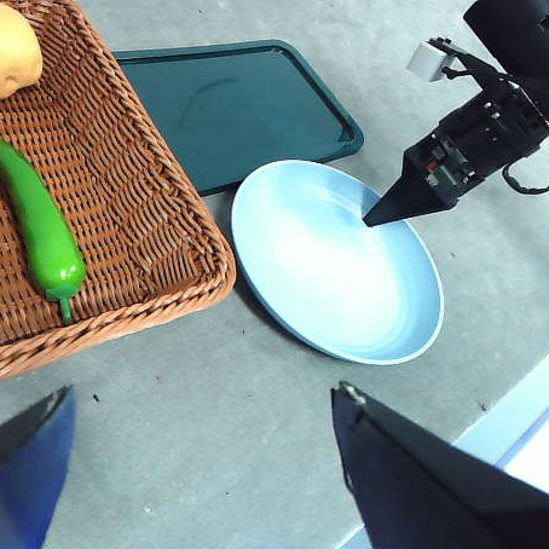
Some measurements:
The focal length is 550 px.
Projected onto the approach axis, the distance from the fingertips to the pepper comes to 8.4in.
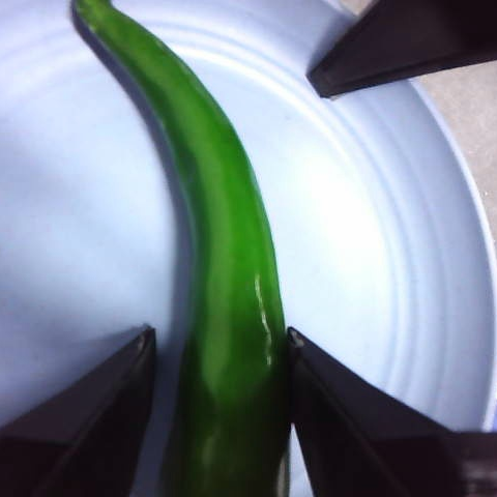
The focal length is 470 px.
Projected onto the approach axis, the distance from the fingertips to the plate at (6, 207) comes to 0.5in.
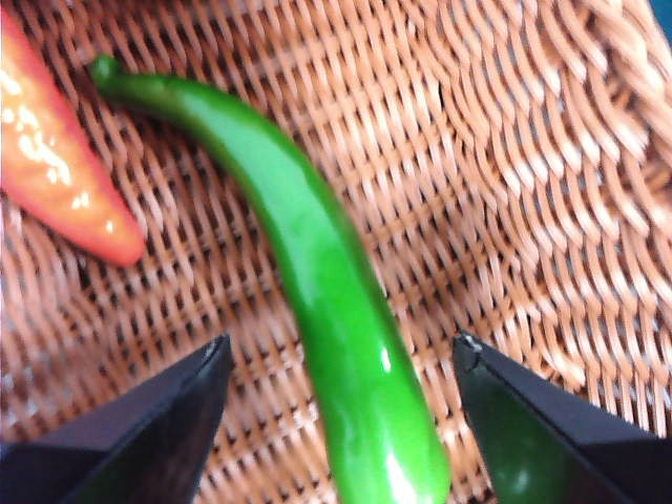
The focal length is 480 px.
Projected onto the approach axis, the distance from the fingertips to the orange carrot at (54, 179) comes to 0.5in.
